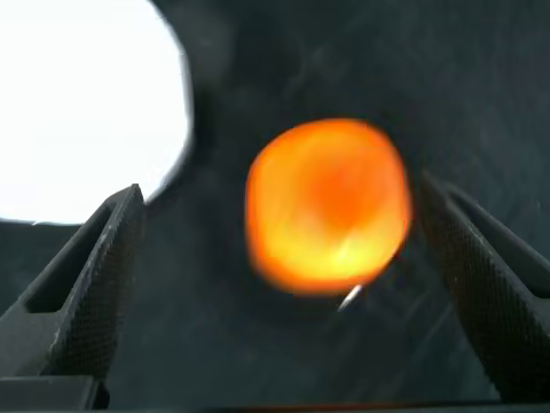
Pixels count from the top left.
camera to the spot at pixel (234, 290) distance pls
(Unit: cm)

Its depth is about 19.2 centimetres.

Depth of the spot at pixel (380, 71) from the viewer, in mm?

224 millimetres, roughly.

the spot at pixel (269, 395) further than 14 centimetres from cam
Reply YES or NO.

YES

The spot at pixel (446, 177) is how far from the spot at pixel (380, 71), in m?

It's about 0.079 metres.

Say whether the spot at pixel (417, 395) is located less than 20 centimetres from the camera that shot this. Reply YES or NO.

NO

